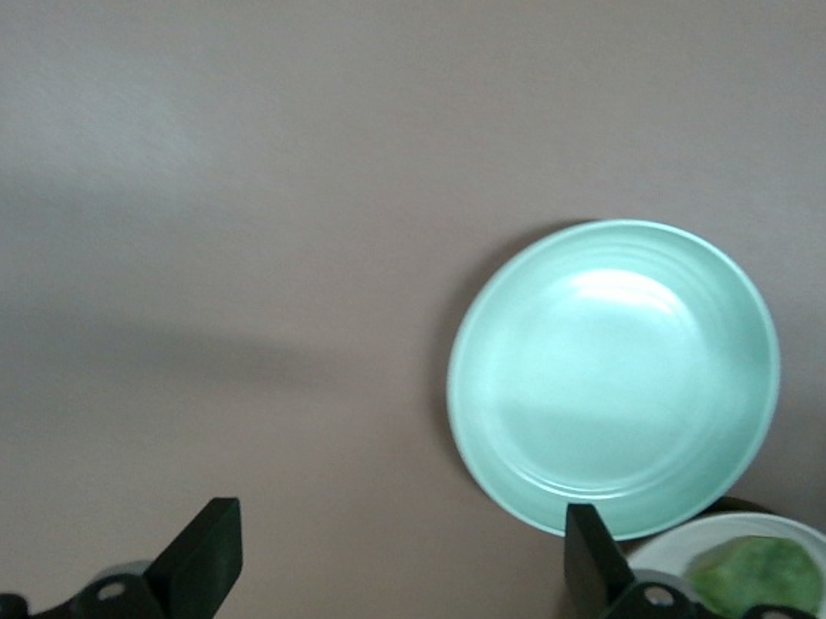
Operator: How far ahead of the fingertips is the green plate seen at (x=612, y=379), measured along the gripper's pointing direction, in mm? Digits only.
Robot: 183
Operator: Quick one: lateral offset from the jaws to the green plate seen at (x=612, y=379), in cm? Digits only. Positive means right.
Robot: 11.9
